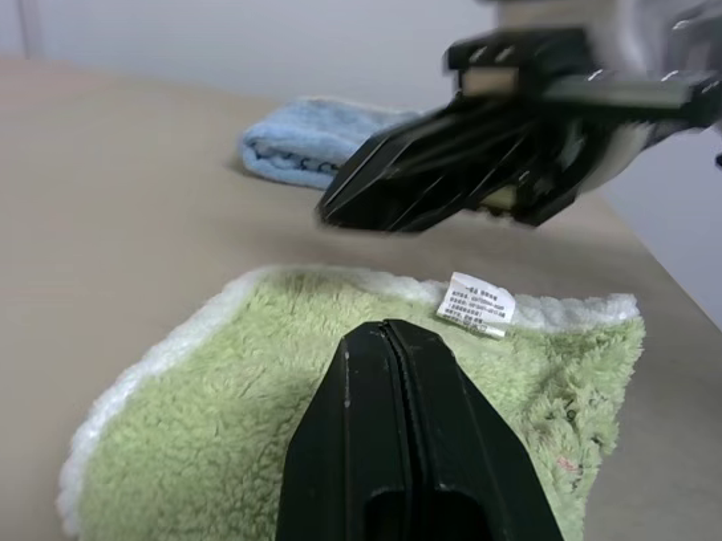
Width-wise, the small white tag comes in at 2.3 cm.
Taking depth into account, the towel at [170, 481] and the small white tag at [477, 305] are 11.5 cm apart.
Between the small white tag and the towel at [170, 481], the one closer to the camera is the towel.
